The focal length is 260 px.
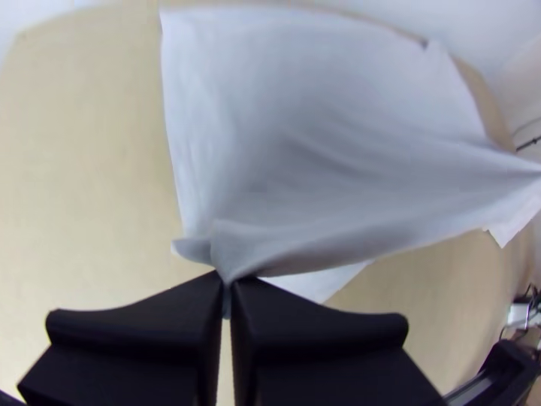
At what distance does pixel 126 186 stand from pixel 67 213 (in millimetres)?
66

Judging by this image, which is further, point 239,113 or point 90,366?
point 239,113

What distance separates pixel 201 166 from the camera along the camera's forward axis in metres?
0.230

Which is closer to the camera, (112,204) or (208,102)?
(112,204)

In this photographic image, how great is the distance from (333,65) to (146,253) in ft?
1.051

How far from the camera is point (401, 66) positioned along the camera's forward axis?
0.362 meters

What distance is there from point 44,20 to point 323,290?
551 mm

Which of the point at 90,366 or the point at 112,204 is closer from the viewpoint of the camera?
the point at 90,366

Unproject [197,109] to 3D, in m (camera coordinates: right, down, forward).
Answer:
(-0.071, -0.095, 0.243)

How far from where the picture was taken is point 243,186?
233 millimetres

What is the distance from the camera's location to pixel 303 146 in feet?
0.860

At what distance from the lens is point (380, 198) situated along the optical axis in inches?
10.72

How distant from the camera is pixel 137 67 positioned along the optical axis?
237 mm

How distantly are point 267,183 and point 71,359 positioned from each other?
0.718 feet

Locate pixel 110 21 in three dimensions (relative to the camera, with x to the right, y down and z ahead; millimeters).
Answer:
(-206, -258, 242)

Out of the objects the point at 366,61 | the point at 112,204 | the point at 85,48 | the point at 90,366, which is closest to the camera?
the point at 90,366

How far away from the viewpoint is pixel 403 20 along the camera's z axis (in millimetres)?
423

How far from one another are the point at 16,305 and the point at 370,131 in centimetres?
44.1

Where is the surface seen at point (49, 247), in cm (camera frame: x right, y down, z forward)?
(-20.0, 4.2, 17.2)

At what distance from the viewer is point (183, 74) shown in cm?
24.9

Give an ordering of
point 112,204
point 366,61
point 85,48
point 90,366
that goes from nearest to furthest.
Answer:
point 90,366 → point 112,204 → point 85,48 → point 366,61

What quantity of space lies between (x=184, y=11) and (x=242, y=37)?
9.8cm

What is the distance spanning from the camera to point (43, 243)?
0.560 ft
